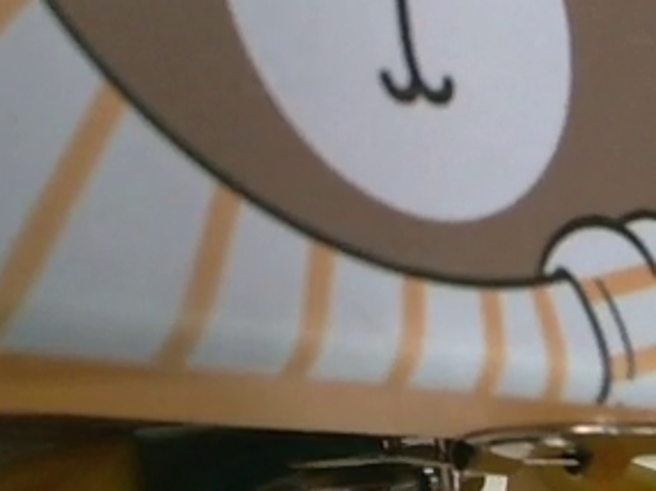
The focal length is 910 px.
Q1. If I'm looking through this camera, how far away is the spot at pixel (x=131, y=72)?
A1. 3.8 cm

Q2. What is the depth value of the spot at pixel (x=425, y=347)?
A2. 4.3 cm

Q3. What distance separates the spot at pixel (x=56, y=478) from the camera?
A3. 8.2 cm

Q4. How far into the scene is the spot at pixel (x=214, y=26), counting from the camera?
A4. 4.1 cm

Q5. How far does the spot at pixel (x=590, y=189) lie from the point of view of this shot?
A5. 5.0 cm

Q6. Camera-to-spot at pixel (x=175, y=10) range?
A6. 4.0 cm

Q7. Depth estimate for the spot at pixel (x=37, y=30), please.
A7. 3.7 cm

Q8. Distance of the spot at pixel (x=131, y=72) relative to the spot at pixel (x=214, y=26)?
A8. 0.5 cm

